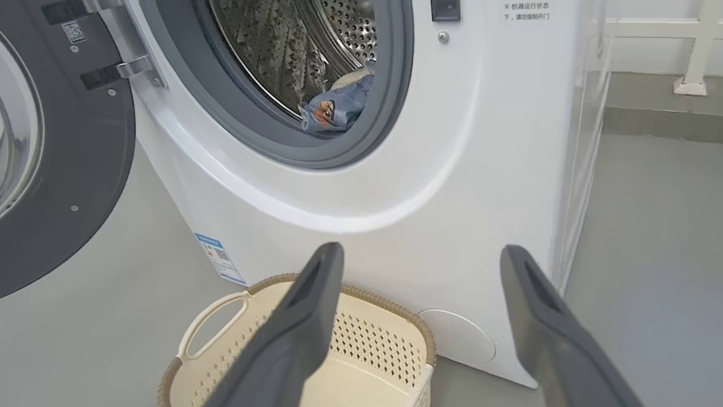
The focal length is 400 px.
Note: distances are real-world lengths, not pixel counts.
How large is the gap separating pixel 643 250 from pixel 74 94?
0.803 m

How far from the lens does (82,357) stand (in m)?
0.685

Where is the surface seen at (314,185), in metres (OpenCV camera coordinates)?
(-0.053, -0.021, 0.469)

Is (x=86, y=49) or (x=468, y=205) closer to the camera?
(x=468, y=205)

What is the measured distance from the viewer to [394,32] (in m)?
0.298

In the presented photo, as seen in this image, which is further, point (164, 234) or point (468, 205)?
point (164, 234)

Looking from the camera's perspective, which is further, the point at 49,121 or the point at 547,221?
the point at 49,121

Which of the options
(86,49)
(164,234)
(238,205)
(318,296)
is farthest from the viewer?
(164,234)

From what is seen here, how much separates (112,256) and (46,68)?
58.8 centimetres

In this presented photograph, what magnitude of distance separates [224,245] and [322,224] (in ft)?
0.806

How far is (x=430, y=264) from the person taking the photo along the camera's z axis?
0.411m

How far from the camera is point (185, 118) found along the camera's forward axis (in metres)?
0.526

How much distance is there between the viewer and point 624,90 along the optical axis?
851 millimetres

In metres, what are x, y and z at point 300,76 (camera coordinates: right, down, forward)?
(-0.089, -0.189, 0.594)

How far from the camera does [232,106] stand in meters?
0.484

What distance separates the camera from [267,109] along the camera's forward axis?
511 mm

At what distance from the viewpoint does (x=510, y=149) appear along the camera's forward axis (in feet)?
0.932

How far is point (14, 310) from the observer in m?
0.829

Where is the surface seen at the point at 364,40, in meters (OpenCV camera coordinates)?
(0.006, -0.269, 0.644)

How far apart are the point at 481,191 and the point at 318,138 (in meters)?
0.226

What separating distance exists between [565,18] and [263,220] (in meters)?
0.426

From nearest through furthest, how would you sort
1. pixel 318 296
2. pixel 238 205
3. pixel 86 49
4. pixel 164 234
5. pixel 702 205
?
pixel 318 296, pixel 86 49, pixel 238 205, pixel 702 205, pixel 164 234

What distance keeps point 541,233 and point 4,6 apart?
539 mm
